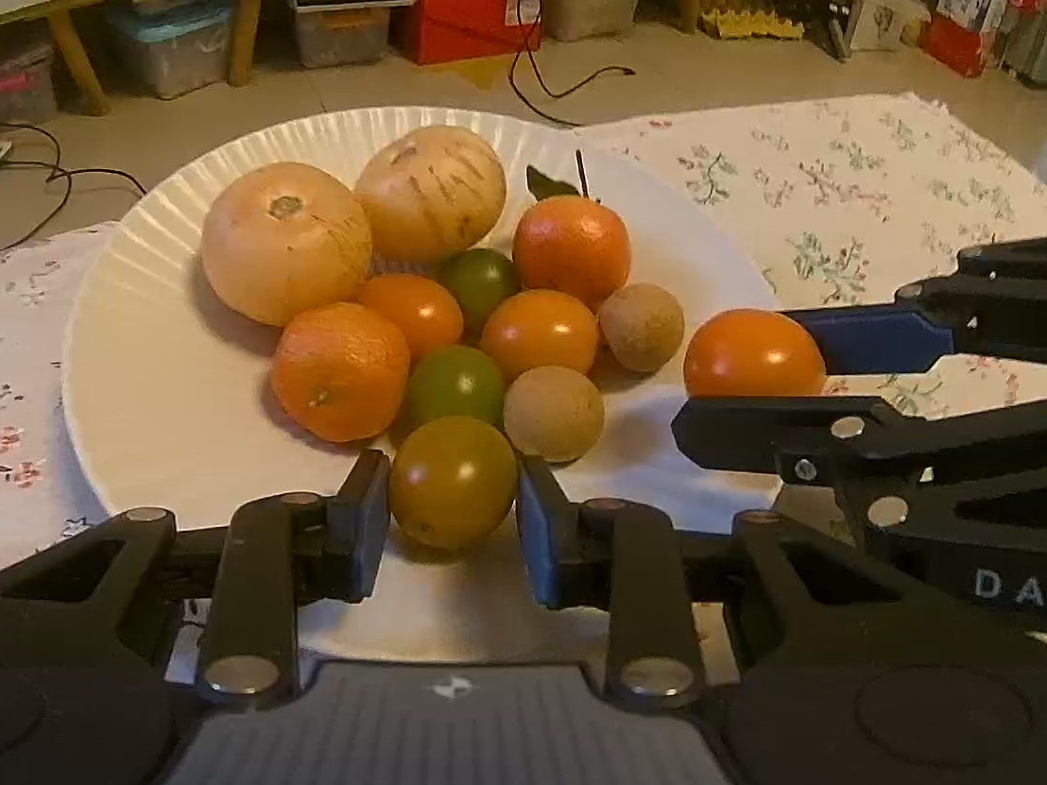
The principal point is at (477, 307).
How many cm is the green leaf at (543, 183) from the camera along each axis? The axes are x right, y down, z forward; give signed x, y, z.
=> 3.1, -4.2, 23.3
